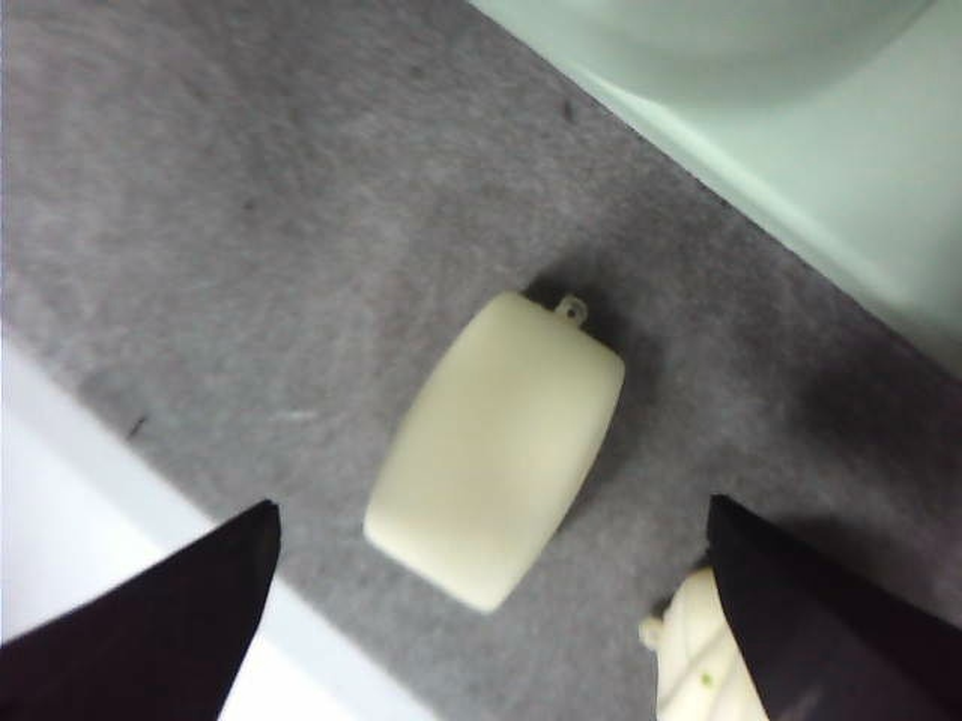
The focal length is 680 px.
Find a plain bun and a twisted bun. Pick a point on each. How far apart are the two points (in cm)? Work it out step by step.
Plain bun: at (496, 452), depth: about 12.7 cm
Twisted bun: at (695, 661), depth: about 14.2 cm
Offset in the image plane: about 6.2 cm
Depth offset = 14.2 - 12.7 = 1.5 cm
Straight-line distance = sqrt(offset in the image plane^2 + depth offset^2) = sqrt(6.2^2 + 1.5^2) = 6.4 cm
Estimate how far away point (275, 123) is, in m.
0.164
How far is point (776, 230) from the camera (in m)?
0.104
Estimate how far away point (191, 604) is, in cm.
9.3
